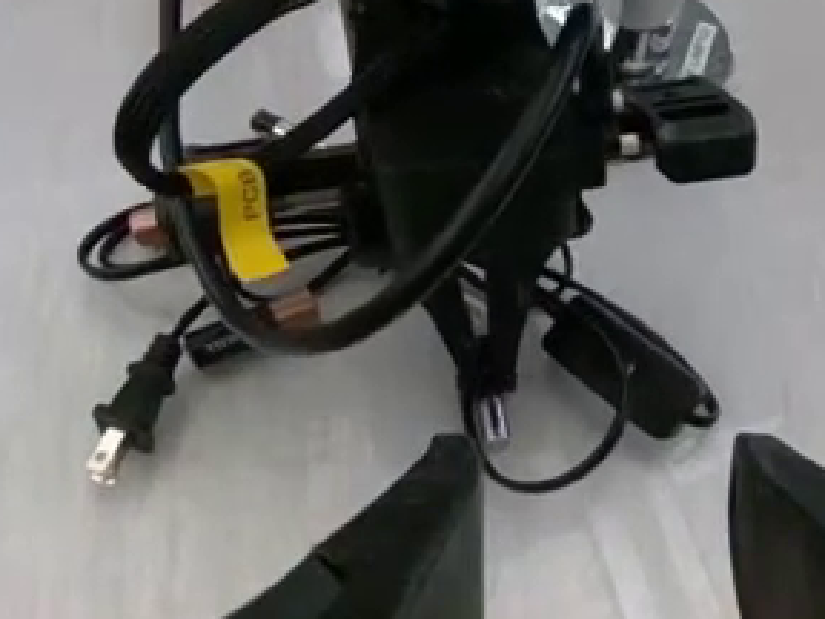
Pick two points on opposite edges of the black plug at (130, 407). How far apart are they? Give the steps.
True span ~ 5.4 cm
Endpoints: (103, 485), (155, 336)
Apparent span = sqrt((155 - 103)**2 + (485 - 336)**2) = 158 px
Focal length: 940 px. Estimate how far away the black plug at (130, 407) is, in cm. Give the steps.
Depth = focal length * true span / apparent span = 940 * 5.4 / 158 = 32.1 cm
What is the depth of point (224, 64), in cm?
42.9
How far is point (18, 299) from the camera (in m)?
0.358
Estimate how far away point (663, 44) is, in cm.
42.9
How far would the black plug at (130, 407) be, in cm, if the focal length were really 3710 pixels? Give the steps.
Depth = focal length * true span / apparent span = 3710 * 5.4 / 158 = 126.8 cm
